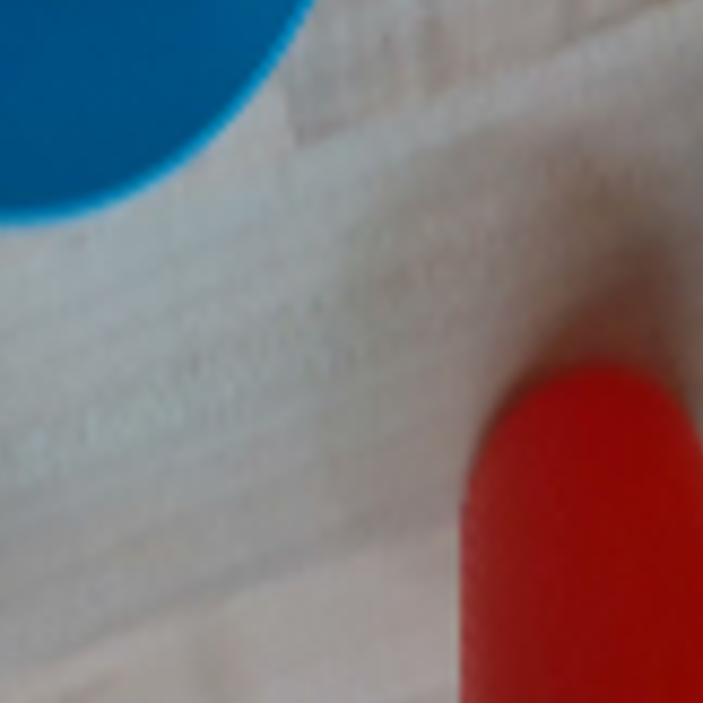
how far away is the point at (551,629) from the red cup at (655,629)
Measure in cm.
1.5 centimetres.
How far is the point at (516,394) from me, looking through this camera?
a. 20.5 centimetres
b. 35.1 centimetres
a.
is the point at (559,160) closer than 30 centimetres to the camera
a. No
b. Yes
b.
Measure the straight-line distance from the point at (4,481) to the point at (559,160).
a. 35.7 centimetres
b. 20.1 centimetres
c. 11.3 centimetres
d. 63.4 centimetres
c.
